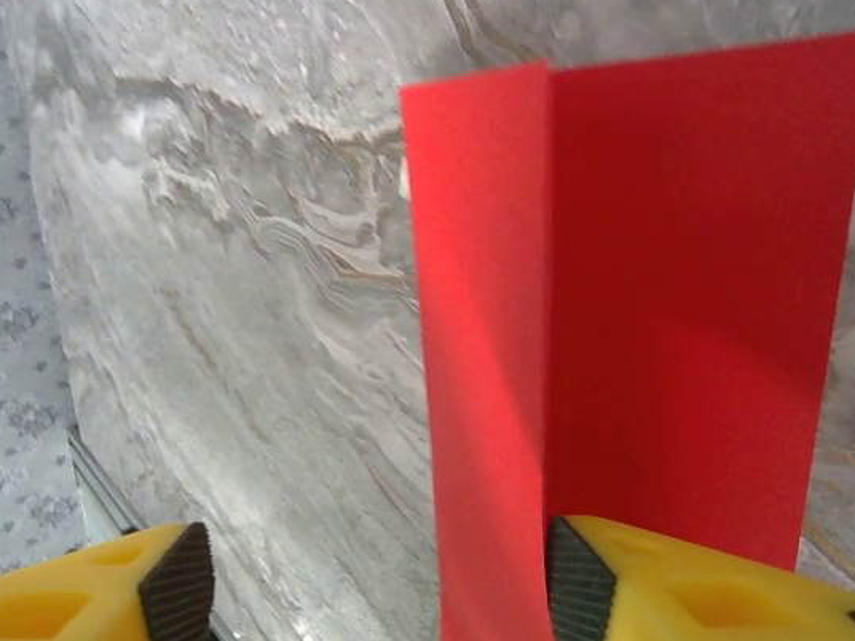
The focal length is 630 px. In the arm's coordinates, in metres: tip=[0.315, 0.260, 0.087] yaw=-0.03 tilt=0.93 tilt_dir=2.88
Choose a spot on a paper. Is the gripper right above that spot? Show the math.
Paper: pixel (488, 408)
Where the gripper would land: (629, 423)
Error right in the image ≈ -0.042 m
Error up in the image ≈ -0.011 m (measured in the arm's xy plane; from this camera angle, the point appears above the landing spot)
Image right, in the arm's axes = (cos(yaw), sin(yaw)) = (cos(-0.03), sin(-0.03)) = (1.000, -0.030)
Image up, in the arm's axes = (-sin(yaw), cos(yaw)) = (0.030, 1.000)
Move = error right × image right + error up × image up = -0.042 × (1.000, -0.030) + (-0.011) × (0.030, 1.000) = (-0.042, -0.010) m
Target = tip + move = (0.315, 0.260) + (-0.042, -0.010) = (0.273, 0.250) m
Distance to move = √((-0.042)² + (-0.010)²) = 0.043 m
Lined up (within 0.02 m)? 0.043 ≥ 0.02, so no
